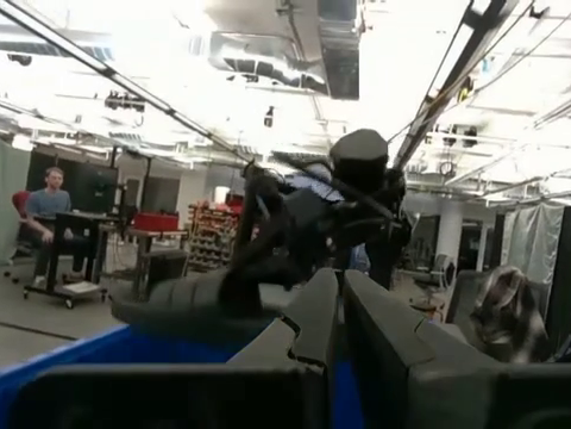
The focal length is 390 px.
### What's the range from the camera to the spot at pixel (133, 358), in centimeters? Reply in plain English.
The spot at pixel (133, 358) sits 55.5cm from the camera.

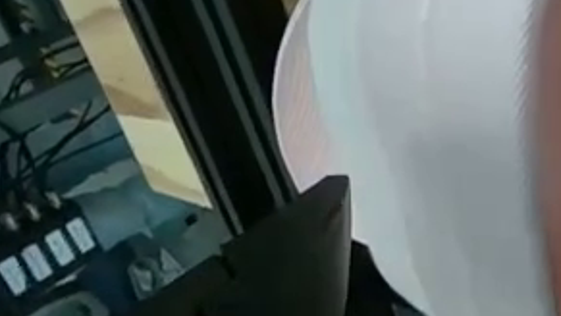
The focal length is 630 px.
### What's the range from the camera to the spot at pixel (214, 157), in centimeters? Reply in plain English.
The spot at pixel (214, 157) sits 24.9cm from the camera.

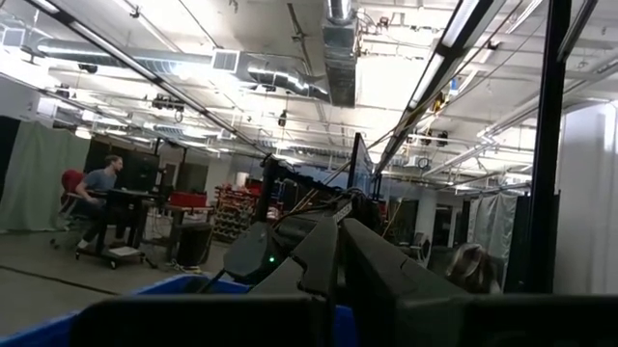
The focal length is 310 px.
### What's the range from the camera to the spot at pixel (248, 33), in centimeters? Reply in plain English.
The spot at pixel (248, 33) sits 317.0cm from the camera.

